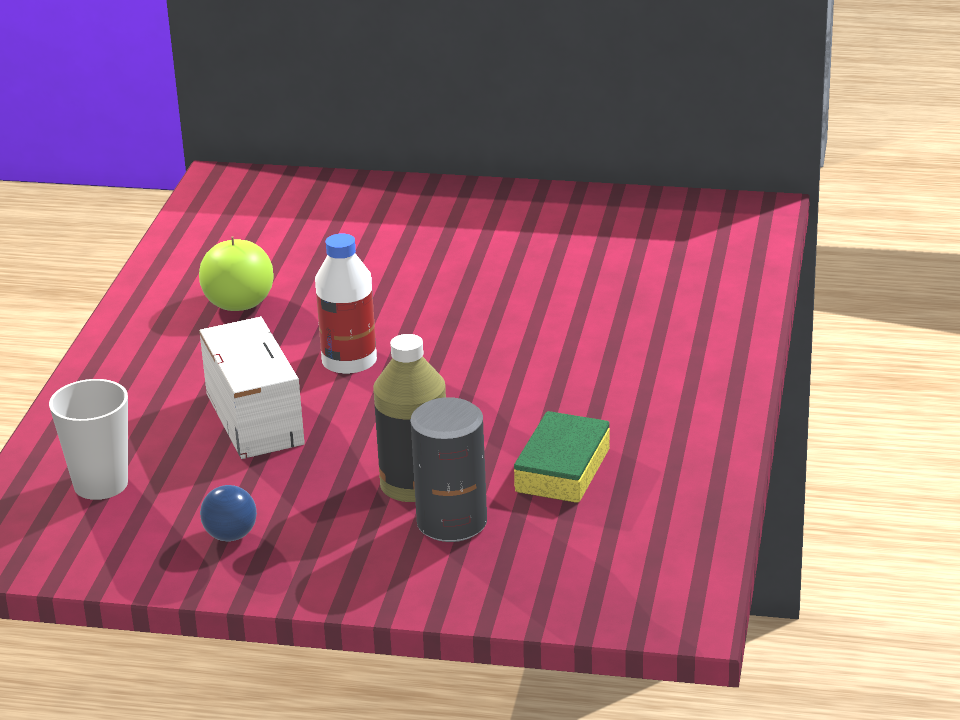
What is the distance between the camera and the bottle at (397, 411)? 2.13m
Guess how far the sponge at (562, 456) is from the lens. 2.18m
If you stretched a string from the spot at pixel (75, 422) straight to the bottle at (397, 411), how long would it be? 0.30m
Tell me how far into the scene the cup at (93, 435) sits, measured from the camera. 2.15m
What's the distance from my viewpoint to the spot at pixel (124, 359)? 2.42m
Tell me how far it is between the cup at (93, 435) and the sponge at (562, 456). 0.44m
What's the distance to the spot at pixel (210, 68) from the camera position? 2.76m
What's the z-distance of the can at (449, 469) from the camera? 2.08m
